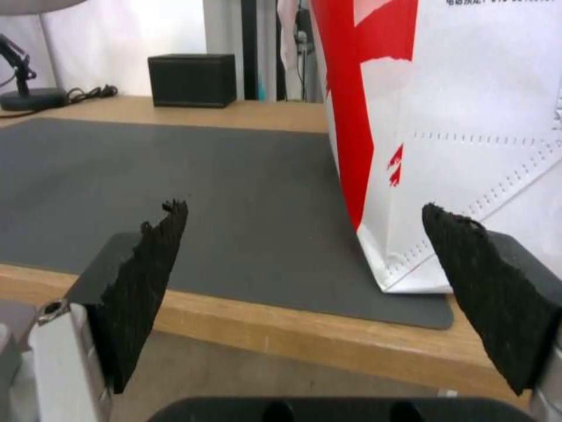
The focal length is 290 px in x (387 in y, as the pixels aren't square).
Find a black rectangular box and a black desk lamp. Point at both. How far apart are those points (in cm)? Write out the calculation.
Black rectangular box: at (184, 80), depth ≈ 74.0 cm
Black desk lamp: at (41, 98), depth ≈ 75.4 cm
Gap across the image ≈ 38.8 cm
Depth gap = 75.4 − 74.0 = 1.4 cm
Total distance = √(gap across the image² + depth gap²) = √(38.8² + 1.4²) = 38.8 cm
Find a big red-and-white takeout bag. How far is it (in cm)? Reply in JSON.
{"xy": [444, 91], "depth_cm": 18.8}
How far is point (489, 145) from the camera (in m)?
0.191
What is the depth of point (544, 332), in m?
0.075
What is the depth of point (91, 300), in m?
0.074
